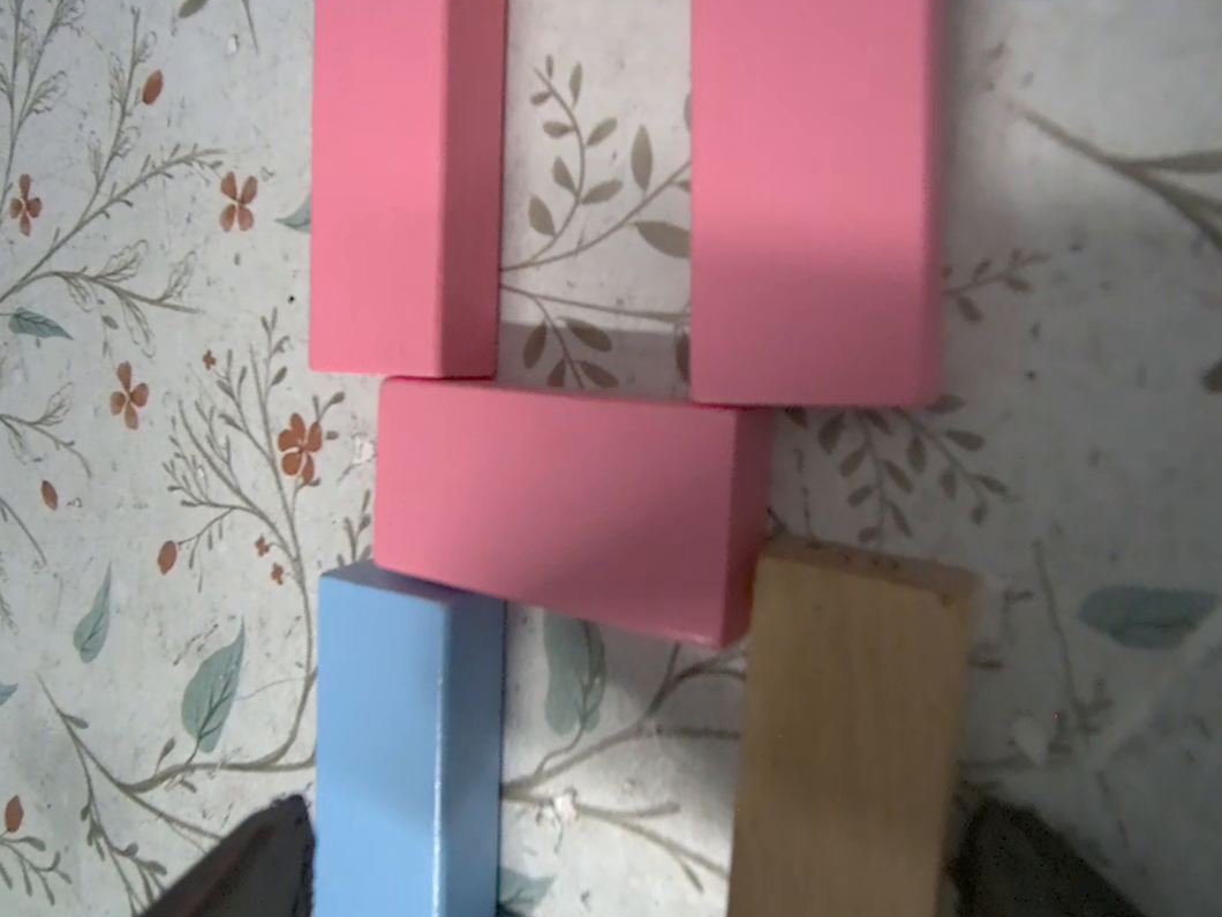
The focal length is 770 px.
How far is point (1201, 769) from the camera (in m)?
0.09
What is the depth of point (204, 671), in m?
0.17
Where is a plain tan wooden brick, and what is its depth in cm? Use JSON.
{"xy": [855, 675], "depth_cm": 9.0}
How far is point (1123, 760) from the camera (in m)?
0.09
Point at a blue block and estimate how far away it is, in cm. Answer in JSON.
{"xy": [409, 690], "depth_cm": 12.1}
